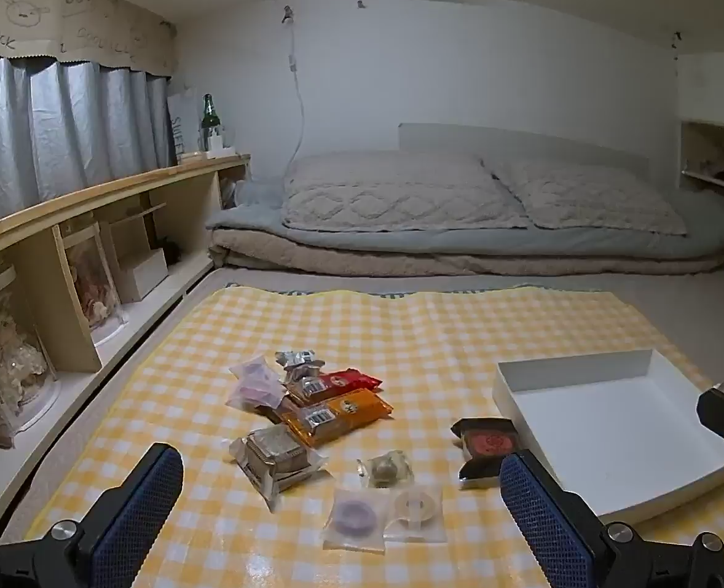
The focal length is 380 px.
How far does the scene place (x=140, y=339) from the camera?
2.496ft

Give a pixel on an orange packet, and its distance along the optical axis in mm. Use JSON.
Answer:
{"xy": [336, 415], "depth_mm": 494}

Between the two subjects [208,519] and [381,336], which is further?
[381,336]

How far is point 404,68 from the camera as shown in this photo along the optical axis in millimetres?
1448

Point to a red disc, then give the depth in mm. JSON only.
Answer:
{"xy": [487, 444], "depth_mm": 434}

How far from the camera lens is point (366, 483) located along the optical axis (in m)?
0.409

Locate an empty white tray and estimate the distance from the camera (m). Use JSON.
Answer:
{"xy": [616, 434], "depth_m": 0.454}

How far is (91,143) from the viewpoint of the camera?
0.953 m

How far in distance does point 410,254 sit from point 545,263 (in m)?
0.415

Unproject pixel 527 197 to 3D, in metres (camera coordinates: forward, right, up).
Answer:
(1.286, 0.593, 0.351)

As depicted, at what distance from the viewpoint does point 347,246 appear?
1177 millimetres

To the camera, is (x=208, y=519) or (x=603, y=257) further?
(x=603, y=257)

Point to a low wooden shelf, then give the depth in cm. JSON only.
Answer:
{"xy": [32, 254], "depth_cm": 47.7}

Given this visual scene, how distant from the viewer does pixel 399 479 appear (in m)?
0.413

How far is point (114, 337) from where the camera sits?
0.710m

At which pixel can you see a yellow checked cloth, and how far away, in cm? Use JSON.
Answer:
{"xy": [463, 334], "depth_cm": 79.3}

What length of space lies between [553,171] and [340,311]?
112.3 centimetres

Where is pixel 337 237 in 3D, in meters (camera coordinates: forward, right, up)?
(1.187, -0.075, 0.173)

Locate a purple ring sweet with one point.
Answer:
(354,517)

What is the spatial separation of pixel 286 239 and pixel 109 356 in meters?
0.686

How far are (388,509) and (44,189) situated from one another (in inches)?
44.23

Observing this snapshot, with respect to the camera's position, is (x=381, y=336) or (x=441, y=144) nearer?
(x=381, y=336)

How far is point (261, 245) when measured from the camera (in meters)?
1.211
